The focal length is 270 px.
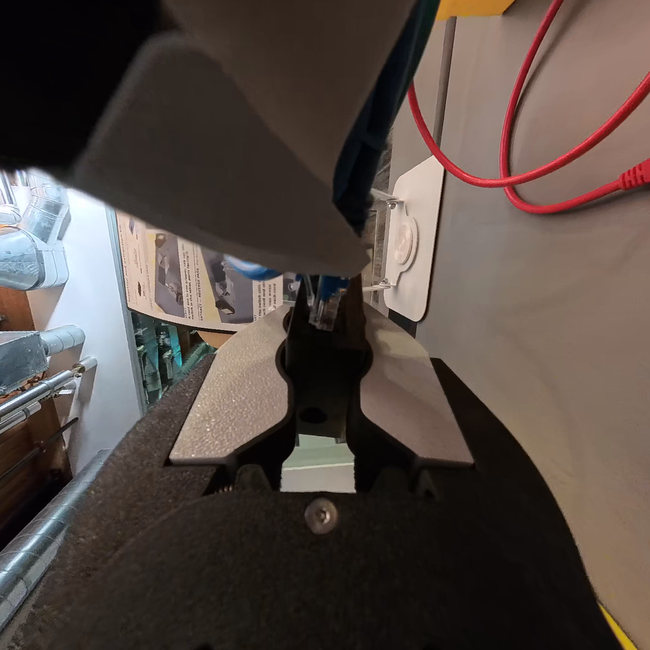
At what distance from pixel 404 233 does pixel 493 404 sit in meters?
0.282

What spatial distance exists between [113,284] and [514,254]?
10.024 feet

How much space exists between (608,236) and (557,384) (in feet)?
0.344

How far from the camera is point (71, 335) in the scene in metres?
2.395

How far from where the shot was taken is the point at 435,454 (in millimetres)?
64

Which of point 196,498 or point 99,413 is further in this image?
point 99,413

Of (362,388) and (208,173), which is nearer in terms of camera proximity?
(208,173)

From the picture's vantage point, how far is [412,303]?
42.3 cm

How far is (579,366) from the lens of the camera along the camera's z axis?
0.188 metres

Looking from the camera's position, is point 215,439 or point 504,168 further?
point 504,168

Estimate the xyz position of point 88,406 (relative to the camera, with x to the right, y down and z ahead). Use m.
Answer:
(-2.346, 0.805, 2.709)

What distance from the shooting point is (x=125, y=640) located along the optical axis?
37 mm

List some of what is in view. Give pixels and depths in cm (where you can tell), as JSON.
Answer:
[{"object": "black switch", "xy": [325, 372], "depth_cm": 8.7}, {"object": "red cord", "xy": [505, 148]}]

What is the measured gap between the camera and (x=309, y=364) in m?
0.085

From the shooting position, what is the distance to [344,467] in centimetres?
317.8

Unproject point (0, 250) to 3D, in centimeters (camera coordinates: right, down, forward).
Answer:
(-220.6, -50.9, 185.2)

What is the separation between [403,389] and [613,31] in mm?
268

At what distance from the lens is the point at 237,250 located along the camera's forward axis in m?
0.037
